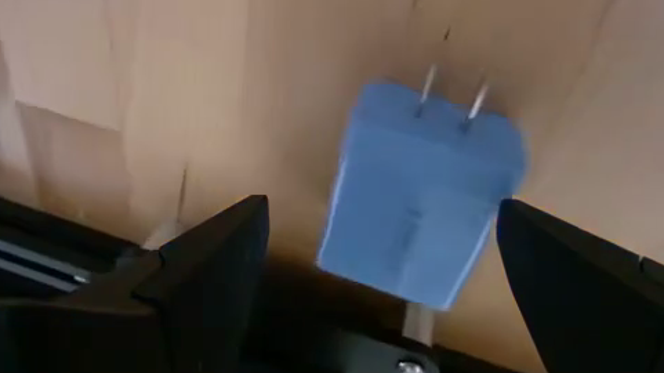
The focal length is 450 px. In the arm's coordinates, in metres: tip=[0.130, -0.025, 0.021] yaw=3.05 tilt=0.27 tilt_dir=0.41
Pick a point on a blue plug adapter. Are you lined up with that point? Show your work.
Blue plug adapter: pixel (421, 192)
Spot straight below the gripper: (386, 197)
Gap right in the image ≈ 0.009 m
Gap up in the image ≈ 0.004 m
Image right, in the arm's axes = (cos(yaw), sin(yaw)) = (cos(3.05), sin(3.05)) = (-0.996, 0.091)
Image up, in the arm's axes = (-sin(yaw), cos(yaw)) = (-0.091, -0.996)
Move = gap right · image right + gap up · image up = 0.009 · (-0.996, 0.091) + 0.004 · (-0.091, -0.996) = (-0.009, -0.003) m
Target = tip + move = (0.130, -0.025) + (-0.009, -0.003) = (0.121, -0.028) m
Distance to move = √((-0.009)² + (-0.003)²) = 0.009 m
Lined up (within 0.02 m)? 0.009 < 0.02, so yes
